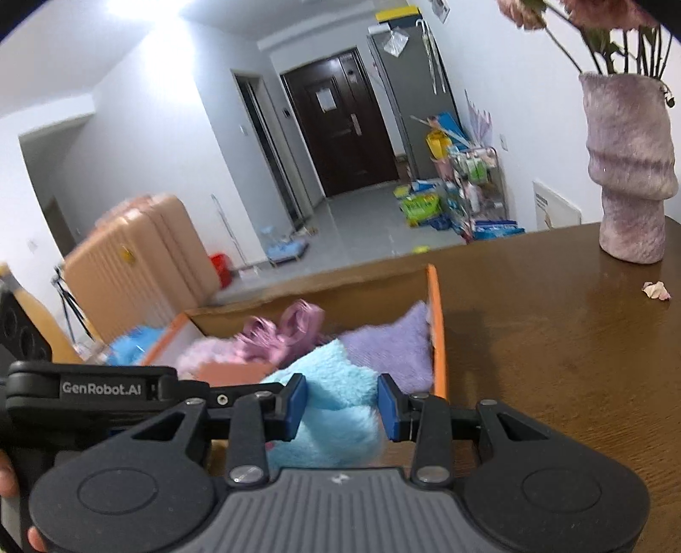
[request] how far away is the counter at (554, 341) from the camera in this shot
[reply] 0.249 m
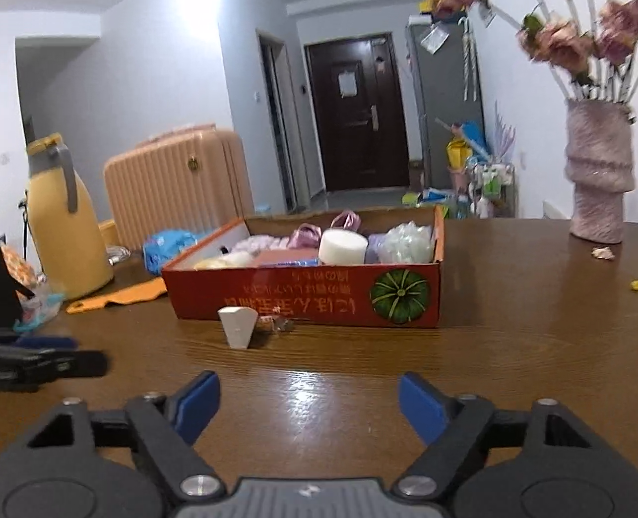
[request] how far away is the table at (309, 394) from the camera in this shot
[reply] 0.292 m
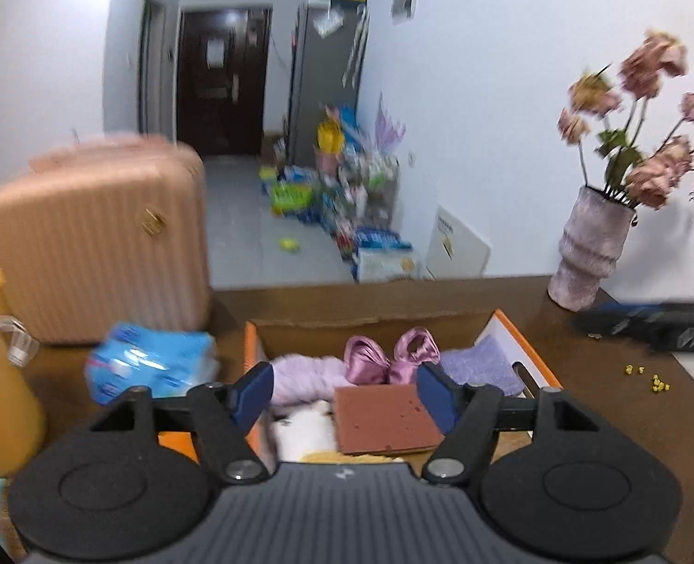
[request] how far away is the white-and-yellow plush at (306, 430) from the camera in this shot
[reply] 0.295 m
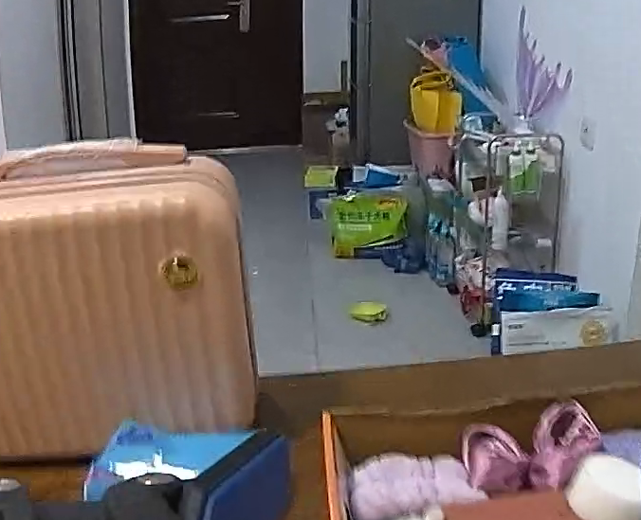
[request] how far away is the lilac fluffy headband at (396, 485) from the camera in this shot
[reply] 0.502 m
